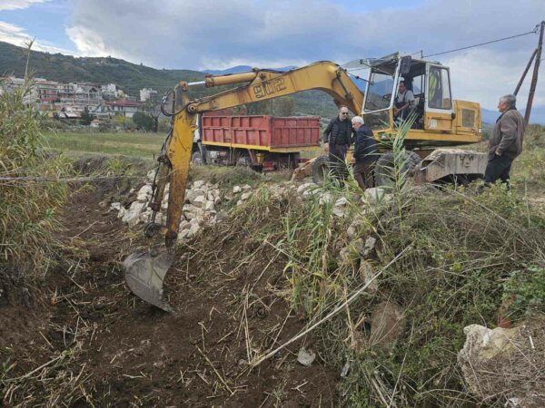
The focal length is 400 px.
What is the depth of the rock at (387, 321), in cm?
311.1
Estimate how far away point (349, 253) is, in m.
3.60
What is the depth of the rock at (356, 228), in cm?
379.5
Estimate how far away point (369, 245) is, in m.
3.62
